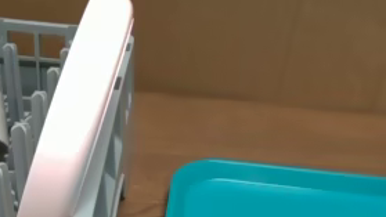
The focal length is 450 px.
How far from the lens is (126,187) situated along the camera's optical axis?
0.405 meters

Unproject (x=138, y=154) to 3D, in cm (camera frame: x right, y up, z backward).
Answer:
(-5.5, -4.8, -46.8)

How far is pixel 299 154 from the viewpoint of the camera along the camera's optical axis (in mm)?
507

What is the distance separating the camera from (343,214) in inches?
15.91

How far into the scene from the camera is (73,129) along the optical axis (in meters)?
0.196

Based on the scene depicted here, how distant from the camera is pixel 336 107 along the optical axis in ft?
2.095

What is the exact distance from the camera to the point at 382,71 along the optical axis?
617mm

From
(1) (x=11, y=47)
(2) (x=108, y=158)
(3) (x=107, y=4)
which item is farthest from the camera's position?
(1) (x=11, y=47)

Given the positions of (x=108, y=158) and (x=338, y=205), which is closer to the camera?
(x=108, y=158)

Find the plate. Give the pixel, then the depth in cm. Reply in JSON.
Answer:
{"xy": [68, 129], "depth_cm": 19.6}

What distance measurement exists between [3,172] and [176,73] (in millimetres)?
372

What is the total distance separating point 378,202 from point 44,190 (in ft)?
1.125

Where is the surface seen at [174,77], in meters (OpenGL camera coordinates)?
(-0.023, 0.039, -0.612)

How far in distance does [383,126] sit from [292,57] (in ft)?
0.518

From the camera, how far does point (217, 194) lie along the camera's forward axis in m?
0.411

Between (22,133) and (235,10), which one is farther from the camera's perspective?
(235,10)

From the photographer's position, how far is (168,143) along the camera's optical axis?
49.3 centimetres

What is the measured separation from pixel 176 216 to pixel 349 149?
0.261 metres
